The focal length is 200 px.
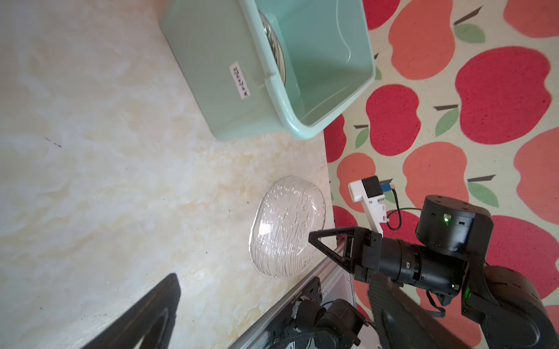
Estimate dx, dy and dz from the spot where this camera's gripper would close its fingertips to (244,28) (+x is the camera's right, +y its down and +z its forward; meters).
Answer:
(-0.030, -0.185, 0.102)

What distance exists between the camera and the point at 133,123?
26.8 centimetres

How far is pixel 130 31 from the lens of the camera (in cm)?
27.1

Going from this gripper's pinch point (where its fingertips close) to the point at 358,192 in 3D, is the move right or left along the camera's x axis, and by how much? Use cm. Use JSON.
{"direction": "right", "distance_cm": 13.6}

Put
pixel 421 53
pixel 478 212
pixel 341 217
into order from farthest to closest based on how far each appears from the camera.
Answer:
pixel 341 217 > pixel 421 53 > pixel 478 212

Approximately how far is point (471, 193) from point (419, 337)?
585mm

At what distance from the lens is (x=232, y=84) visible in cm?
25.4

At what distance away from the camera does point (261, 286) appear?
0.411 m

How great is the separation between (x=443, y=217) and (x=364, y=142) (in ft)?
1.303

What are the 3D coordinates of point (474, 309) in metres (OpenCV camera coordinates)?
(0.236, 0.153, 0.231)

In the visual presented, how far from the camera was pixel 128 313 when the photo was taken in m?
0.069

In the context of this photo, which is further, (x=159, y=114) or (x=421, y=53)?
(x=421, y=53)

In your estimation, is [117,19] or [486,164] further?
[486,164]

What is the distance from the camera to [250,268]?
1.292 ft

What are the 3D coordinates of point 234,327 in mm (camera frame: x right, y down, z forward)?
(-75, 269, 358)

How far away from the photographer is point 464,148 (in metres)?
0.463

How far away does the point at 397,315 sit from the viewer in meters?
0.074

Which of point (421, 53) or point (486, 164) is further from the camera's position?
point (421, 53)

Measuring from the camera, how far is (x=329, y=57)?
0.471m

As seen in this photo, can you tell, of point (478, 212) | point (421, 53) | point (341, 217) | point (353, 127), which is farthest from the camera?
point (341, 217)

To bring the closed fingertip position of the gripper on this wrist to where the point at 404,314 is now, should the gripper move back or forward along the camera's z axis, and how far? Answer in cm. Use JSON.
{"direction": "back", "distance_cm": 2.4}

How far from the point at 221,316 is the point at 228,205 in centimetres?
18.0

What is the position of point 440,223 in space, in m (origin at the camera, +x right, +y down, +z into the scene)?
(0.213, 0.063, 0.252)

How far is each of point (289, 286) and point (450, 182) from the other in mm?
471

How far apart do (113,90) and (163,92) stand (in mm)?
61

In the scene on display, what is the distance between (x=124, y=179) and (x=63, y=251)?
9.1 cm

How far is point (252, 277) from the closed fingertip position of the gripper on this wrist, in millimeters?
339
